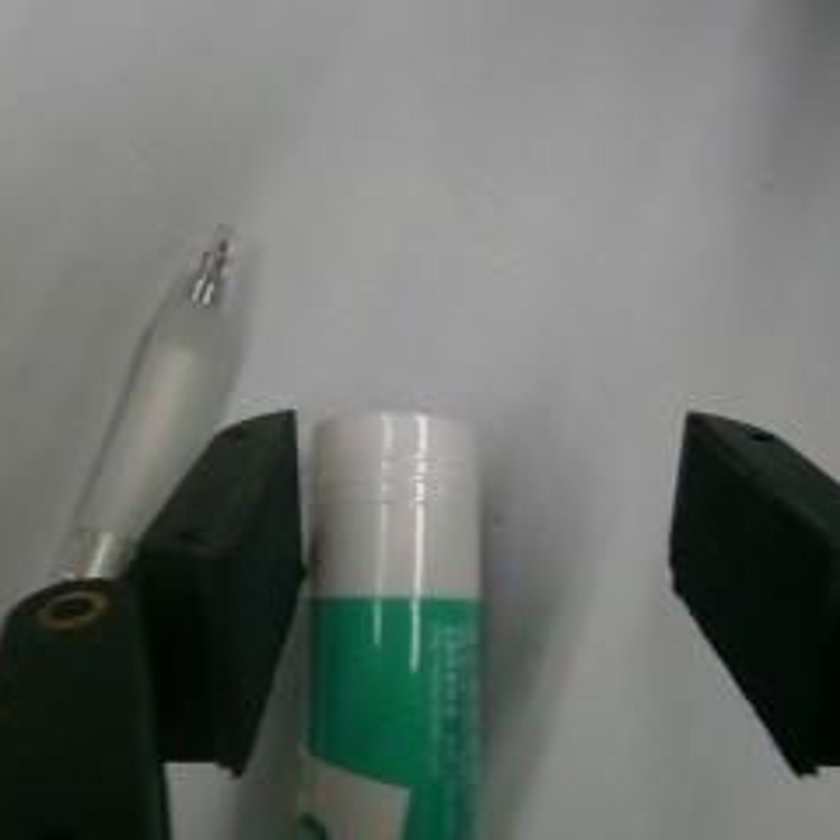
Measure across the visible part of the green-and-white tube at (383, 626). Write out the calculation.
True size ≈ 2.2 cm
Endpoints: (313, 626), (477, 626)
Size in the image = 477 - 313 = 164 px
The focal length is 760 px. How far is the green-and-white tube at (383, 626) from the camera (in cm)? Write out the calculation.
Depth = focal length * true size / size in the image = 760 * 2.2 / 164 = 10.2 cm
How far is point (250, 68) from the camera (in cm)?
14.9
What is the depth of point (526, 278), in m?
0.146
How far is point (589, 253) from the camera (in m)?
0.150
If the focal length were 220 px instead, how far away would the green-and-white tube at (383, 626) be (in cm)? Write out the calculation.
Depth = focal length * true size / size in the image = 220 * 2.2 / 164 = 3.0 cm
